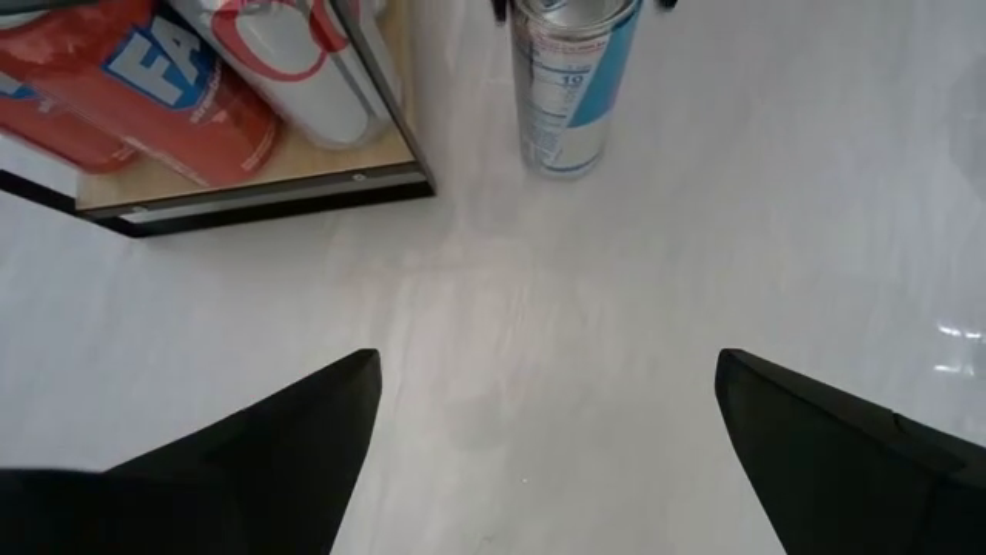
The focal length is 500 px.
**Copying the photo's arrangement of the red canned beverage at (111, 54) and the can at (573, 33) onto a shelf, which side would the red canned beverage at (111, 54) occupy, left or right?**
left

**A hand reaching in from which edge of the photo is less likely to knock the red canned beverage at (111, 54), left or right?**
right

